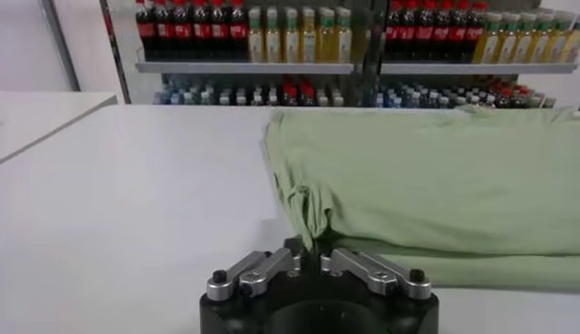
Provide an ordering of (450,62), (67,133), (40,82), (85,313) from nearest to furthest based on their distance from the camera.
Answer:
(85,313) → (67,133) → (450,62) → (40,82)

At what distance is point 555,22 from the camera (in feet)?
4.051

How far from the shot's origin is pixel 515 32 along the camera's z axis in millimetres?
1246

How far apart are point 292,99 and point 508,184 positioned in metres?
1.103

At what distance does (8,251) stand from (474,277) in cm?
32.7

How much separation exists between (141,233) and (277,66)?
1.122 metres

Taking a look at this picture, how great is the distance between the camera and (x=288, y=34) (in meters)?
1.213

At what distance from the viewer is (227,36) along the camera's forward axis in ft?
3.981

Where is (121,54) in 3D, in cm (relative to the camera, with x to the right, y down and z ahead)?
(-68.5, -47.4, 120.6)

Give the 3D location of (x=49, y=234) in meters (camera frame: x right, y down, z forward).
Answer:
(-0.185, 0.048, 0.227)

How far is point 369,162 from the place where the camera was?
0.330m

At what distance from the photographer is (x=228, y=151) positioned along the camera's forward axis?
1.171 ft

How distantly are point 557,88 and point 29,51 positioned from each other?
2.968 m

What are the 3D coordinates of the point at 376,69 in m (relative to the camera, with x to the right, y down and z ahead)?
(0.341, -0.403, 1.176)

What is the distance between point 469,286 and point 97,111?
535mm

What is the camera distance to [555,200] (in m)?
0.288

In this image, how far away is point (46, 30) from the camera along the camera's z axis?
177.4 centimetres

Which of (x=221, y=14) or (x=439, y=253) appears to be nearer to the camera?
(x=439, y=253)

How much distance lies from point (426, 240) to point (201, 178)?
0.213 metres

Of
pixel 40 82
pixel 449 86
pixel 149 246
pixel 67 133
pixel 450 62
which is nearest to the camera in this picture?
pixel 149 246

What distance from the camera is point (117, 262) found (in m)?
0.205

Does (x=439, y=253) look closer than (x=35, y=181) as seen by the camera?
Yes

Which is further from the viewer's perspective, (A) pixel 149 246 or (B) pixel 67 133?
(B) pixel 67 133
